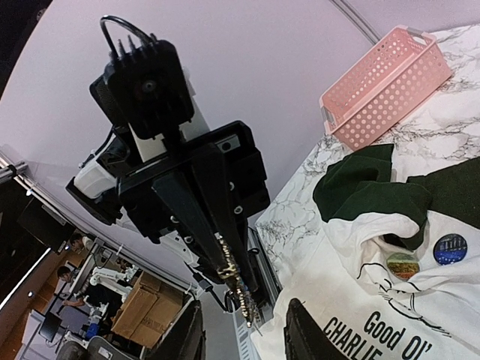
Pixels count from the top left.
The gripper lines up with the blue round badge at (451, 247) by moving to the right.
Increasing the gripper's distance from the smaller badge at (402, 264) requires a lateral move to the left.
